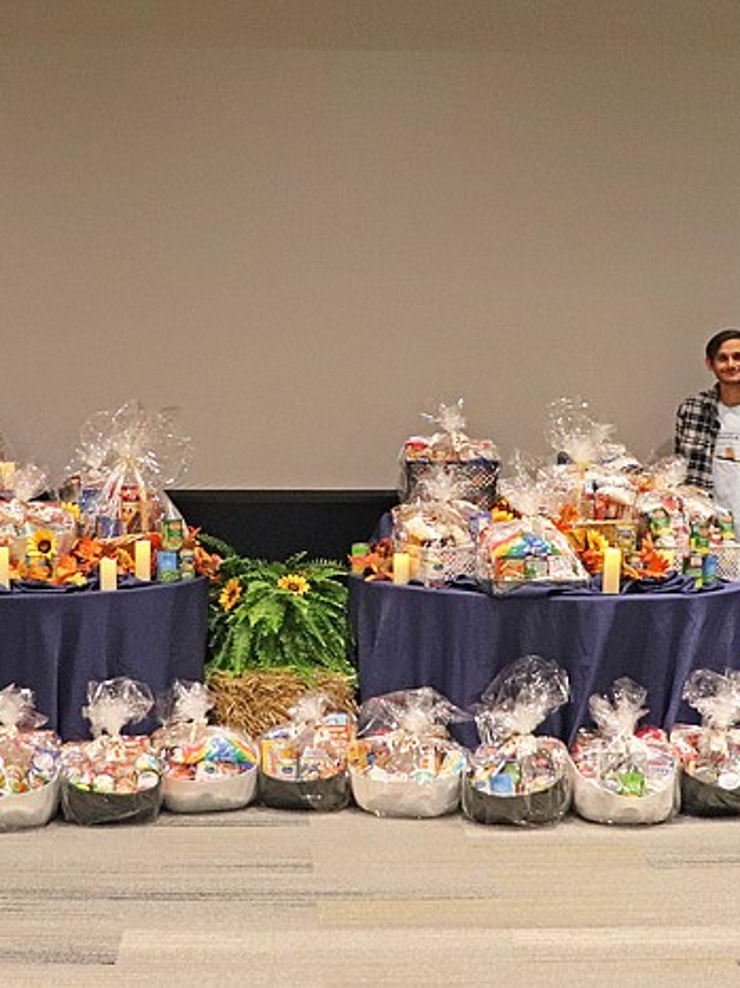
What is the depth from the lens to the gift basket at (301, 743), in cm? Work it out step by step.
Edges: (312, 690), (312, 811)
True size across the view: about 34.2 cm
Size in pixels = 811 - 690 = 121 px
Focal length: about 1460 px
Depth = focal length * true size / size in pixels = 1460 * 34.2 / 121 = 412.7 cm
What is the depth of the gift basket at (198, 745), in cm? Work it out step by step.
Edges: (195, 681), (195, 814)
True size across the view: about 37.5 cm
Size in pixels = 814 - 681 = 133 px
Depth = focal length * true size / size in pixels = 1460 * 37.5 / 133 = 411.7 cm
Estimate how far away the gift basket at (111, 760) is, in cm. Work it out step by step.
Edges: (113, 678), (113, 825)
True size across the view: about 40.2 cm
Size in pixels = 825 - 678 = 147 px
Depth = focal length * true size / size in pixels = 1460 * 40.2 / 147 = 399.3 cm
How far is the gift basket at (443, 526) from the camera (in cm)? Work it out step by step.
Edges: (437, 467), (437, 585)
True size across the view: about 36.6 cm
Size in pixels = 585 - 467 = 118 px
Depth = focal length * true size / size in pixels = 1460 * 36.6 / 118 = 452.8 cm
